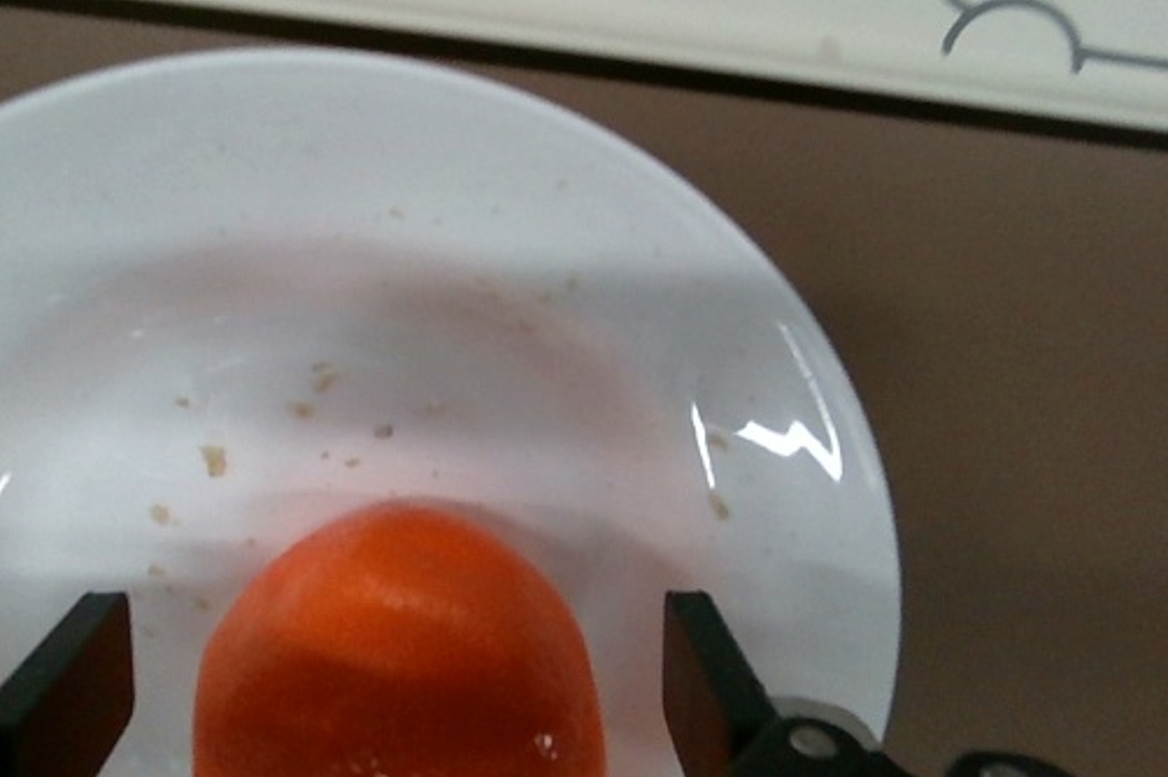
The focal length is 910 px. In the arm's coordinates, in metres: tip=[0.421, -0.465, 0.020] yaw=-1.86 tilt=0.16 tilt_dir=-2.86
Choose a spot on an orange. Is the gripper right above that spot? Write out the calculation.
Orange: pixel (394, 671)
Where the gripper would land: (399, 611)
Gap right in the image: about -0.001 m
Gap up in the image: about 0.004 m
Image right, in the arm's axes = (cos(yaw), sin(yaw)) = (cos(-1.86), sin(-1.86)) = (-0.285, -0.958)
Image up, in the arm's axes = (-sin(yaw), cos(yaw)) = (0.958, -0.285)
Move = gap right * image right + gap up * image up = -0.001 * (-0.285, -0.958) + 0.004 * (0.958, -0.285) = (0.004, 0.000) m
Goal = tip + move = (0.421, -0.465) + (0.004, 0.000) = (0.425, -0.465) m
Distance to move = sqrt(0.004^2 + 0.000^2) = 0.004 m
Lined up (within 0.02 m)? 0.004 < 0.02, so yes
